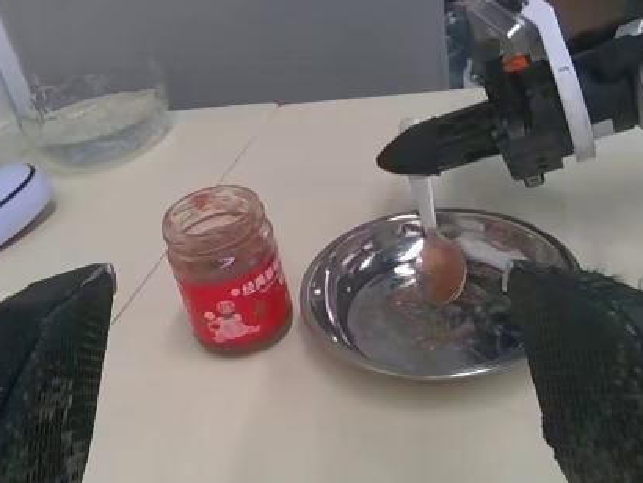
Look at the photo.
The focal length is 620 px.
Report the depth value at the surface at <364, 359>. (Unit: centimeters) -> Roughly 29.2 centimeters from the viewpoint.
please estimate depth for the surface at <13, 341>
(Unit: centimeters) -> It's 6.7 centimeters away.
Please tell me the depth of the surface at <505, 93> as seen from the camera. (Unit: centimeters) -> The depth is 32.2 centimeters.
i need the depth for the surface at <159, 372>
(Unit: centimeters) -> Approximately 33.8 centimeters.
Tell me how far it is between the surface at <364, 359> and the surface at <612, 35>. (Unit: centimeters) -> Close to 20.3 centimeters.
